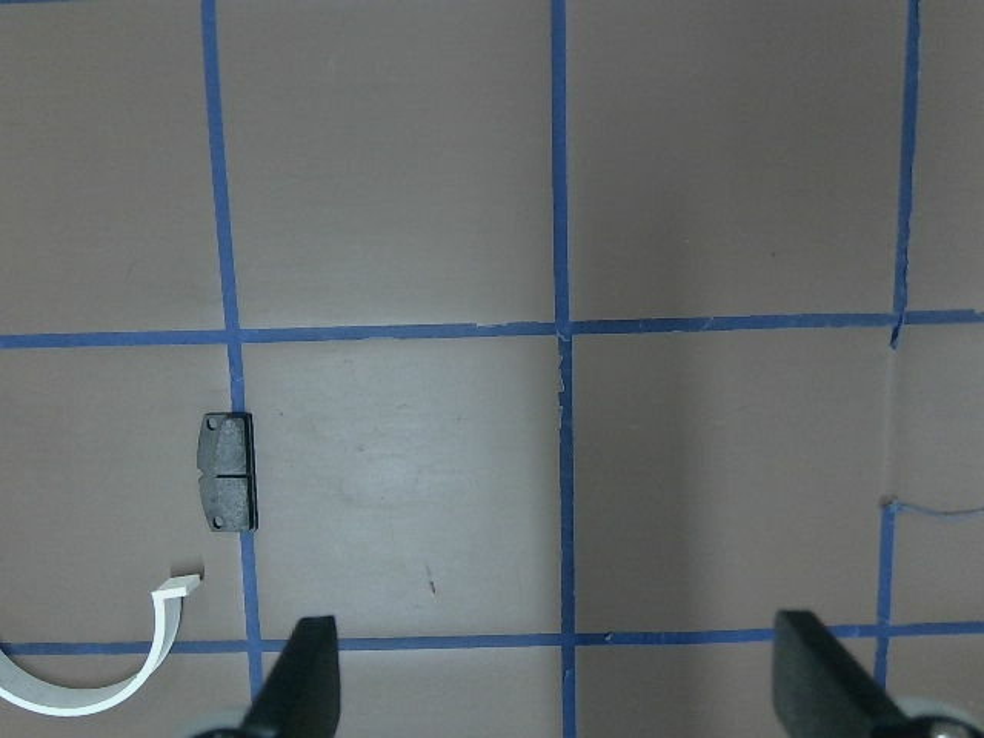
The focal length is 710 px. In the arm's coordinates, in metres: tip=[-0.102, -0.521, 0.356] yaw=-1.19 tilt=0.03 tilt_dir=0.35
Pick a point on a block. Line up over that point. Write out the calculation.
Block: pixel (226, 472)
Where the gripper would land: (516, 406)
Offset right in the picture ≈ -0.214 m
Offset up in the picture ≈ -0.044 m
Picture right, in the arm's axes = (cos(yaw), sin(yaw)) = (cos(-1.19), sin(-1.19)) = (0.372, -0.928)
Picture up, in the arm's axes = (-sin(yaw), cos(yaw)) = (0.928, 0.372)
Move = offset right × picture right + offset up × picture up = -0.214 × (0.372, -0.928) + (-0.044) × (0.928, 0.372) = (-0.120, 0.182) m
Goal = tip + move = (-0.102, -0.521) + (-0.120, 0.182) = (-0.222, -0.339) m
Length of the move = √((-0.120)² + 0.182²) = 0.218 m
Already lined up (within 0.02 m)? 0.218 ≥ 0.02, so no
